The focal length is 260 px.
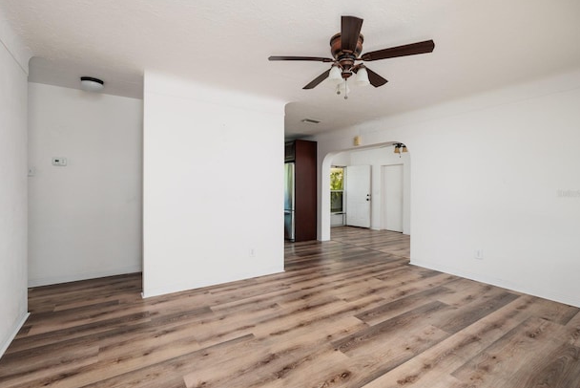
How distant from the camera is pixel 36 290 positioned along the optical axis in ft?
11.0

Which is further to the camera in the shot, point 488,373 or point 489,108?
point 489,108

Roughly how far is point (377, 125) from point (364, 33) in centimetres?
308

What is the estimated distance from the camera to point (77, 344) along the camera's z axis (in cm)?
220

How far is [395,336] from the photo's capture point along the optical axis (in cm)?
235

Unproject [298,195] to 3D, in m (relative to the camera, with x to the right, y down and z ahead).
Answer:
(0.19, 0.03, 6.43)

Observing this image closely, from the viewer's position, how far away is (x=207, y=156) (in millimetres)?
3553

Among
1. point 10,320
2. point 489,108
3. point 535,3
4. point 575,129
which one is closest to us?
point 535,3

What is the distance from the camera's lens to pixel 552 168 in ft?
10.4

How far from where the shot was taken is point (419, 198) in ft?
15.0

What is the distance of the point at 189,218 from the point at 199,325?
1383 millimetres

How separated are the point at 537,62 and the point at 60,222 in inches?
238

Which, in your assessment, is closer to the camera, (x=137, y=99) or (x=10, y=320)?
(x=10, y=320)

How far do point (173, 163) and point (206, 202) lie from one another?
65 centimetres

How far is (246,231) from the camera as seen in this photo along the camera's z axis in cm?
389

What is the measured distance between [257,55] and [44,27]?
179 centimetres

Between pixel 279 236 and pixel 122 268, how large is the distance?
2432mm

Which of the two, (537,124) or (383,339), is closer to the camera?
(383,339)

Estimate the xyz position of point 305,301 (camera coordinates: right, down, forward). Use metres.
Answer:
(0.18, 1.24, 3.07)

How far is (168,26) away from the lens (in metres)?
2.18

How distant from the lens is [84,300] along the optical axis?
3062 millimetres

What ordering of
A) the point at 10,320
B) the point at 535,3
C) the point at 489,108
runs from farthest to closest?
1. the point at 489,108
2. the point at 10,320
3. the point at 535,3

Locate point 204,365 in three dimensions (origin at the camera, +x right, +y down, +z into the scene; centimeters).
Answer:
(-63, 127, 196)
